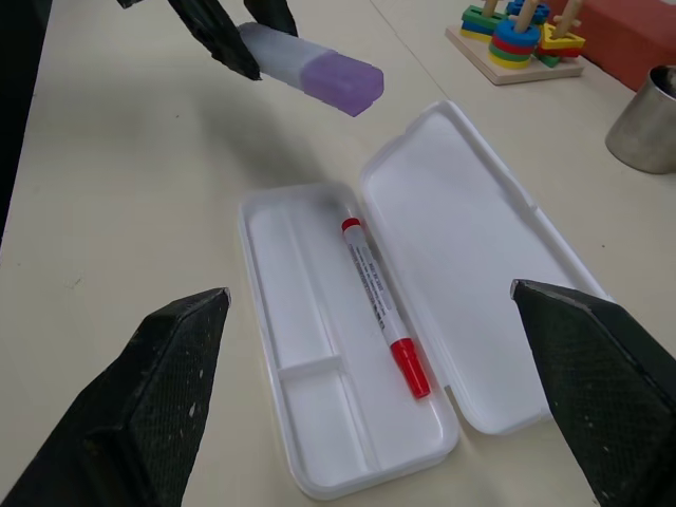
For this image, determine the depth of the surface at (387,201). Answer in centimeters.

29.2 cm

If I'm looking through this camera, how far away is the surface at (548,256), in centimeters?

20.6 cm

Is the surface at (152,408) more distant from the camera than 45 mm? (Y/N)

Y

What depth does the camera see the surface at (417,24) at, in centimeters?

54.1 cm

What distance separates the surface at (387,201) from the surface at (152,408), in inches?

9.7 in

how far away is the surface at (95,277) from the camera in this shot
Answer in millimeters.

259 mm

